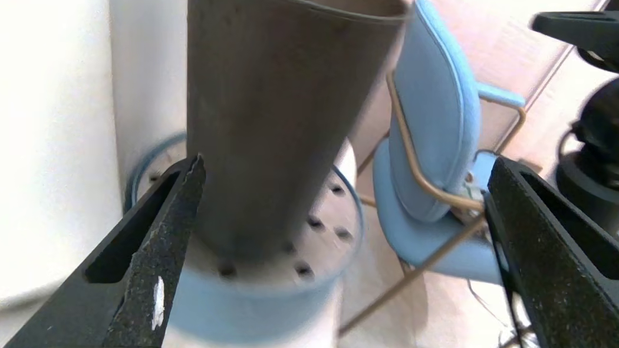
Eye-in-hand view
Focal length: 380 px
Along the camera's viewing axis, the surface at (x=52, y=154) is 0.14 meters out.
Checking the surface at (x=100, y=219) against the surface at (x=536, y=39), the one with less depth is the surface at (x=100, y=219).
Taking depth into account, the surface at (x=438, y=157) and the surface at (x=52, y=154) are 0.62 meters apart.
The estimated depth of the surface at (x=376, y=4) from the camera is 0.15 meters.
